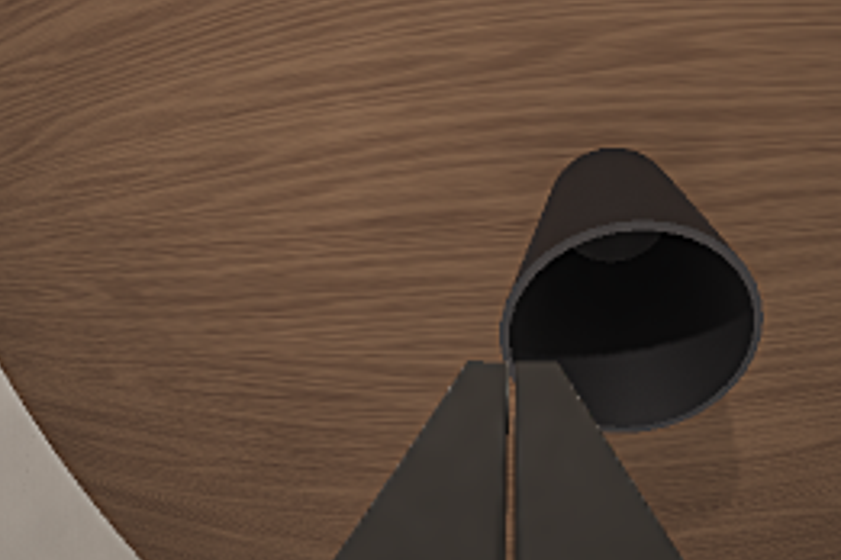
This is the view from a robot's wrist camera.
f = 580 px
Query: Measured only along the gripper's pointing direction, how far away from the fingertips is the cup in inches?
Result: Roughly 5.7 inches
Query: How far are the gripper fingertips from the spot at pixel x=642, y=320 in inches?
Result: Roughly 6.0 inches
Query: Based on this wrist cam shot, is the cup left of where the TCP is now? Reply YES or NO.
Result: NO
